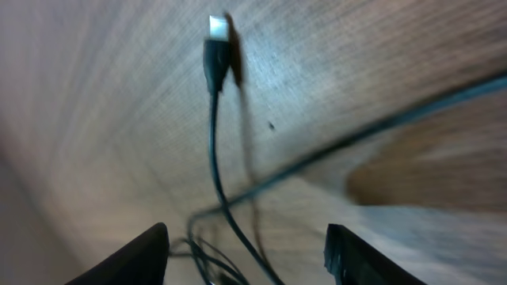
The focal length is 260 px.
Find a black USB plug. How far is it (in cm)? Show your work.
Location: (217, 44)
Edges: (217, 17), (217, 94)
Span in the image = 94 - 17 = 77 px
Physical span ≈ 3.1 cm
Depth = focal length · physical span / span in the image = 260 · 3.1 / 77 = 10.5 cm
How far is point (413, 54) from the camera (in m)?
0.07
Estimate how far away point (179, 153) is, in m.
0.16
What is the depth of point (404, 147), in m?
0.08
